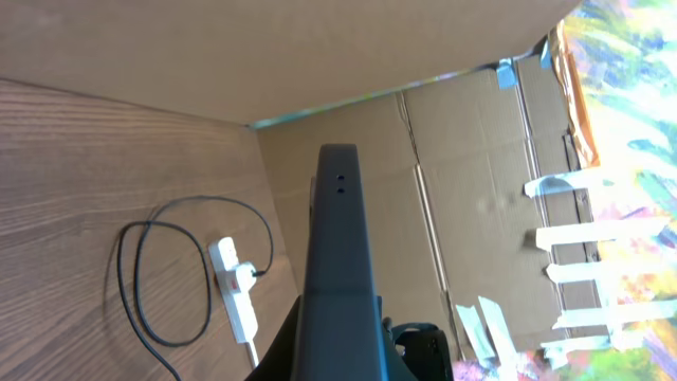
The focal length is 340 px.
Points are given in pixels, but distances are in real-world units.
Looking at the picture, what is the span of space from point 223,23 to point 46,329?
0.367 m

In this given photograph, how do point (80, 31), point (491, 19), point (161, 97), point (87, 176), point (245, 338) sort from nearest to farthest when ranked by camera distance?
point (80, 31)
point (87, 176)
point (161, 97)
point (491, 19)
point (245, 338)

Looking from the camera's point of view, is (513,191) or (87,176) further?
(513,191)

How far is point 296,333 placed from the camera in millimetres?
66

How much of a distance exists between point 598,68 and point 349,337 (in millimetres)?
1111

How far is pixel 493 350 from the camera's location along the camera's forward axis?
99.3 centimetres

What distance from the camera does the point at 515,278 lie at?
96.5cm

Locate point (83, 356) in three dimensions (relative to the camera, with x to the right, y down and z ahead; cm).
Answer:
(-28.1, 18.1, 37.2)

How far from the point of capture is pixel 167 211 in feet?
1.853

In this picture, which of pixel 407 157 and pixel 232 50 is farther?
pixel 407 157

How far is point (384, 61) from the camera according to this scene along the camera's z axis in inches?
27.29

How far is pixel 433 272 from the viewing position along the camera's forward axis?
997 mm

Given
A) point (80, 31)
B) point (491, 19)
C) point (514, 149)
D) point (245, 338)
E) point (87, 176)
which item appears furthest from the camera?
point (514, 149)

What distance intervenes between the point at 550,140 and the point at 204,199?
879mm

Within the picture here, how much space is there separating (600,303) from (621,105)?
1.754ft

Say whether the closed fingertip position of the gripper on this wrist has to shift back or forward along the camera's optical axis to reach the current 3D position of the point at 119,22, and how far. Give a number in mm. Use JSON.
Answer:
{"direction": "forward", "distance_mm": 228}

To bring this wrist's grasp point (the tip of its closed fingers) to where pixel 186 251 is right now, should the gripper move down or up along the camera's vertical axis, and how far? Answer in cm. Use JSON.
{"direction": "down", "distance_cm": 6.9}

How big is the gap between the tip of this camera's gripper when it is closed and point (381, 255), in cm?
94.0

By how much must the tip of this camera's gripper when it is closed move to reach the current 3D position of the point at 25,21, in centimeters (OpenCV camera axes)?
(-26.1, -17.6, 19.0)

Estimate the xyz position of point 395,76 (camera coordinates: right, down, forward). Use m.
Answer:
(0.136, -0.280, 0.840)

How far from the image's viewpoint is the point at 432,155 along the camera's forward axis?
0.964m

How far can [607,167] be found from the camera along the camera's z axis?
0.900 metres

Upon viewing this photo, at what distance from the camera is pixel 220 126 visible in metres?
0.815

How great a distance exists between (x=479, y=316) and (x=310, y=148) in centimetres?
69.4

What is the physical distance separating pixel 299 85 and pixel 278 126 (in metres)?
0.337

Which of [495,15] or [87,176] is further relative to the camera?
[495,15]

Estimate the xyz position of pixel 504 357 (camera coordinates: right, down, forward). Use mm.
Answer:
(479, 483, 990)
